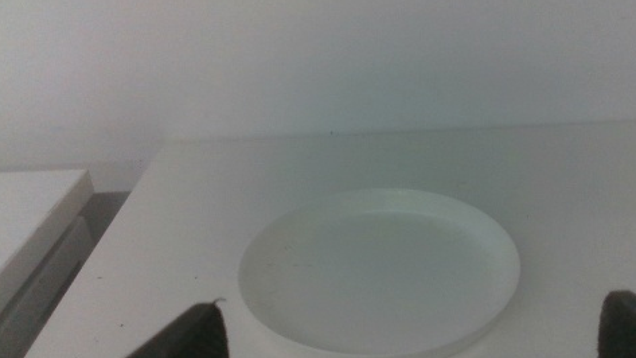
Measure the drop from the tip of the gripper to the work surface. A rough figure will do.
I'd estimate 0.17 m.
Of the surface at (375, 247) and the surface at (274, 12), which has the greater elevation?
The surface at (274, 12) is higher.
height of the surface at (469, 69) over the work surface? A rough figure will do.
It's 0.06 m up.
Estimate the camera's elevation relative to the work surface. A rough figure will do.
The camera is at 0.26 m.
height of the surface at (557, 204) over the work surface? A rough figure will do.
Its height is 0.00 m.
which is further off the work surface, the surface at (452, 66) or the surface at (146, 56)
It's the surface at (146, 56).
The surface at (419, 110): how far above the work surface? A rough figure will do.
Its height is 0.02 m.
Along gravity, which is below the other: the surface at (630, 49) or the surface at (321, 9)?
It's the surface at (630, 49).
